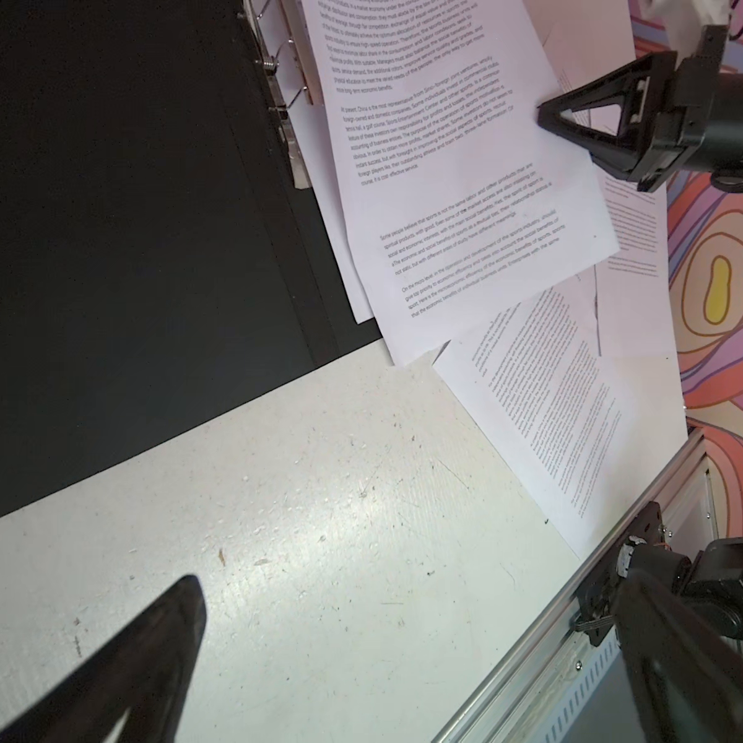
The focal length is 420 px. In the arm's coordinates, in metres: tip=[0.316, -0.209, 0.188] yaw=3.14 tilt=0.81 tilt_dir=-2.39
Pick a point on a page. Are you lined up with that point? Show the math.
Page: pixel (472, 197)
Spot straight below the gripper: (211, 478)
Offset right in the picture ≈ 0.205 m
Offset up in the picture ≈ 0.201 m
Picture right, in the arm's axes = (cos(yaw), sin(yaw)) = (cos(3.14), sin(3.14)) = (-1.000, 0.002)
Picture up, in the arm's axes = (-sin(yaw), cos(yaw)) = (-0.002, -1.000)
Move = offset right * picture right + offset up * picture up = 0.205 * (-1.000, 0.002) + 0.201 * (-0.002, -1.000) = (-0.205, -0.201) m
Target = tip + move = (0.316, -0.209) + (-0.205, -0.201) = (0.111, -0.410) m
Distance to move = sqrt((-0.205)^2 + (-0.201)^2) = 0.287 m
Lined up (within 0.02 m)? 0.287 >= 0.02, so no
